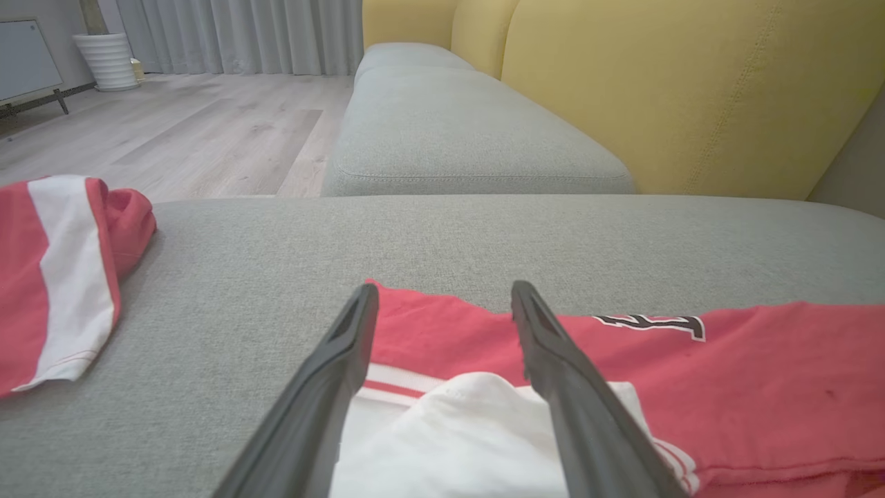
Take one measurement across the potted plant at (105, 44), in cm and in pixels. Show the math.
Physical size ≈ 31.8 cm
Edge pixels: (83, 55), (125, 35)
Size in pixels = √((125 - 83)² + (55 - 35)²) = 47 px
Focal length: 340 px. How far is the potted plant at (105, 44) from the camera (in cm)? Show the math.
Distance from the camera = focal length × physical size / size in pixels = 340 × 31.8 / 47 = 230.0 cm
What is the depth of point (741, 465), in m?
0.14
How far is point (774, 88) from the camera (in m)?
0.47
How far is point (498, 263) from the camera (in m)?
0.27
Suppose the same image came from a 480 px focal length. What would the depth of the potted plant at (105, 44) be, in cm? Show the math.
Distance from the camera = focal length × physical size / size in pixels = 480 × 31.8 / 47 = 324.8 cm
